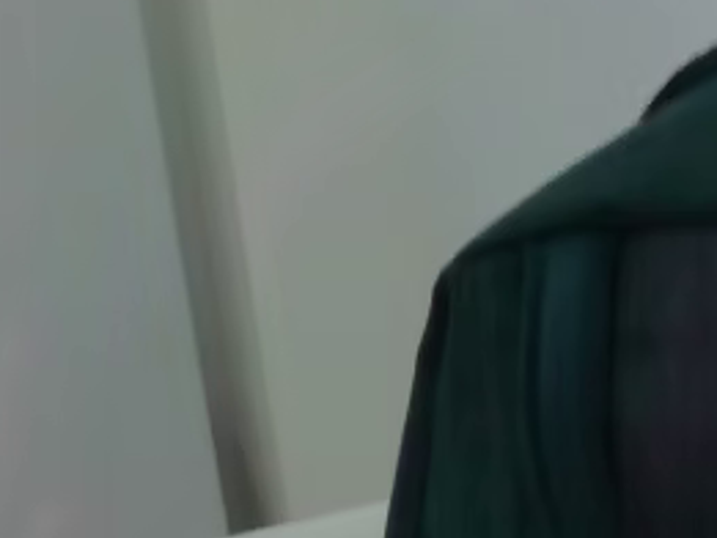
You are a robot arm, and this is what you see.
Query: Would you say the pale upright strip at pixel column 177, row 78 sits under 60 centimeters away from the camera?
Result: No
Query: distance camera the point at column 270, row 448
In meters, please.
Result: 1.34 meters
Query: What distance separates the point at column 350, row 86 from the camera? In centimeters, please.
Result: 110 centimeters
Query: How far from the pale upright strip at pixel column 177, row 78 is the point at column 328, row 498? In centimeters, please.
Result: 36 centimeters
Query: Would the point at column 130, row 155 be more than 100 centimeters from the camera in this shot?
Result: Yes
